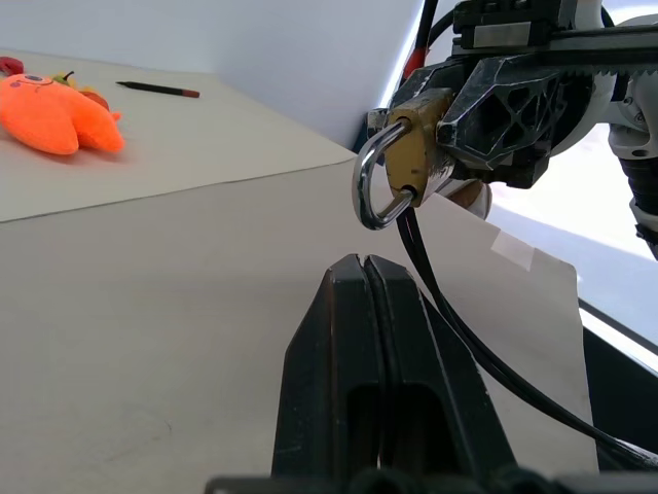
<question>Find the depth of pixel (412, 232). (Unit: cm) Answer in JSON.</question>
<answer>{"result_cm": 21.7}</answer>
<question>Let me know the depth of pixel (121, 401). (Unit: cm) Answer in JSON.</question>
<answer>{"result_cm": 18.0}</answer>
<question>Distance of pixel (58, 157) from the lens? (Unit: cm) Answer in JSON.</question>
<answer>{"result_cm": 35.5}</answer>
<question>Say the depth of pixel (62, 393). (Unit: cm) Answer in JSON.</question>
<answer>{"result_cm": 17.3}</answer>
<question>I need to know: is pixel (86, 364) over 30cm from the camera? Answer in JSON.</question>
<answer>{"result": false}</answer>
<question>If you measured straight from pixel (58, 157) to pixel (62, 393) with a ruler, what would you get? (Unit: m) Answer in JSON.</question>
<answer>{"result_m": 0.263}</answer>
